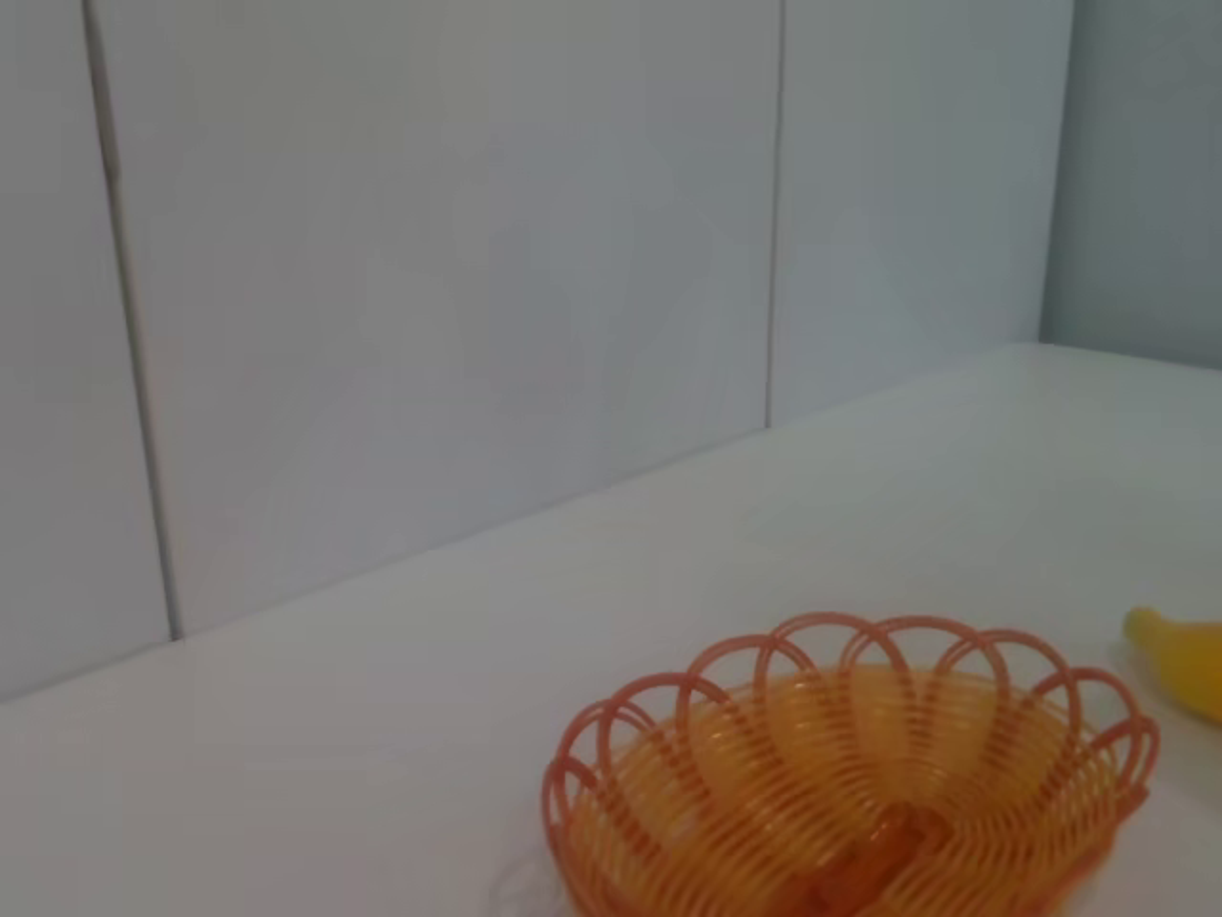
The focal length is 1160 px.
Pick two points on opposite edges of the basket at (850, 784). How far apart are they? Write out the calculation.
Physical size ≈ 14.8 cm
Edges: (550, 764), (1154, 764)
Apparent size = 1154 - 550 = 604 px
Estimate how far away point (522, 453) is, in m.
0.574
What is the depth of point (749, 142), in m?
0.636
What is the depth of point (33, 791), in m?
0.370
